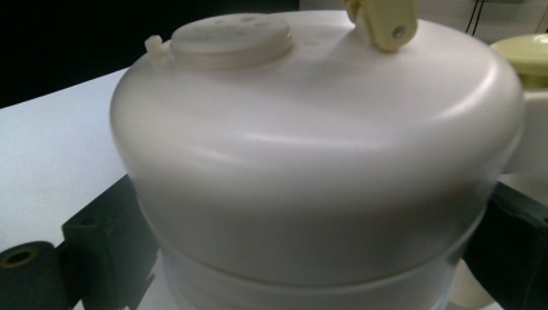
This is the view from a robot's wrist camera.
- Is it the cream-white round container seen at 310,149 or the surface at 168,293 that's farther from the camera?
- The surface at 168,293
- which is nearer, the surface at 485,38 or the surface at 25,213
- The surface at 25,213
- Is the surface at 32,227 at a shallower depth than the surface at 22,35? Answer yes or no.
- Yes
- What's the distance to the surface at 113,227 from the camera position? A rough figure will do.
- Around 6 cm
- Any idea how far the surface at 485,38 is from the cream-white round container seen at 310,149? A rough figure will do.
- Around 141 cm
